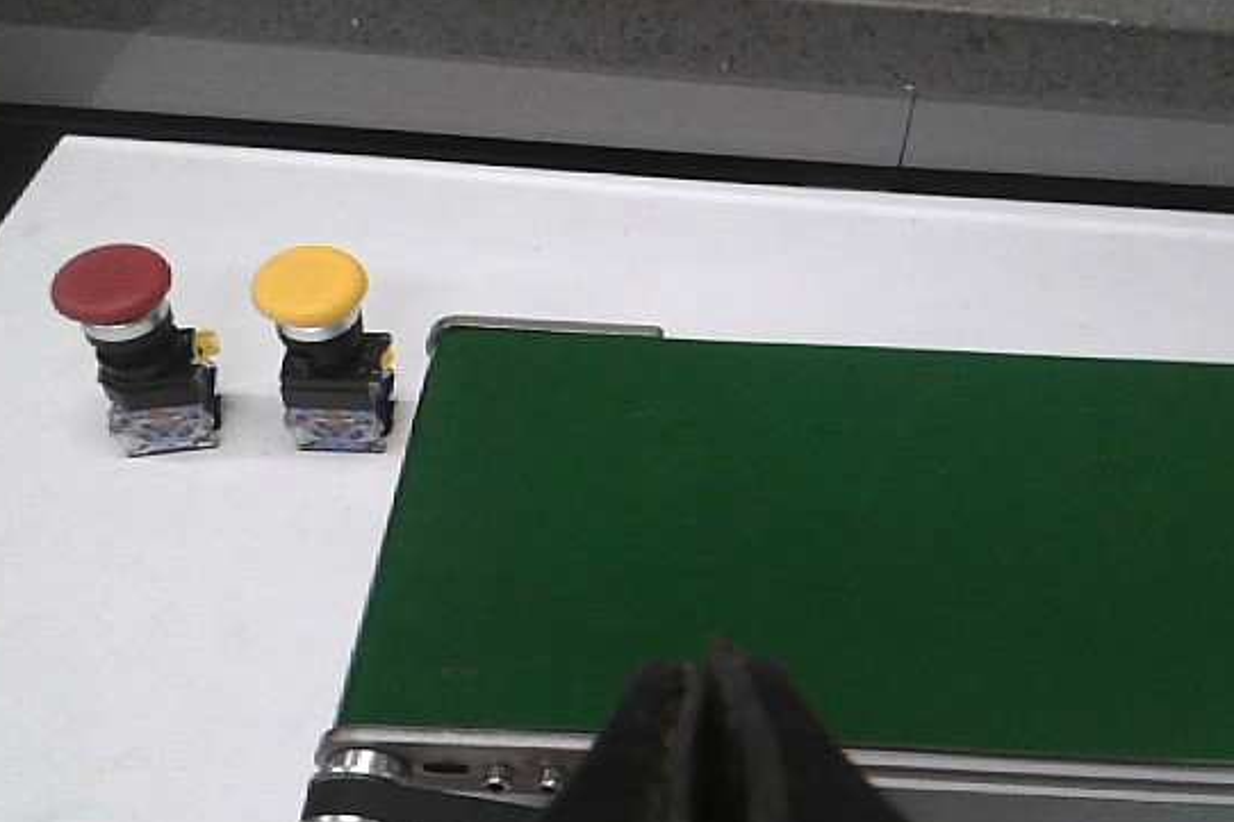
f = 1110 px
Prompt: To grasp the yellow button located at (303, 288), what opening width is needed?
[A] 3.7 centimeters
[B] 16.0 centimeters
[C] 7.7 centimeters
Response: [A]

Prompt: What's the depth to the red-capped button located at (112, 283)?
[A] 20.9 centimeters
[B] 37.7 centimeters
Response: [B]

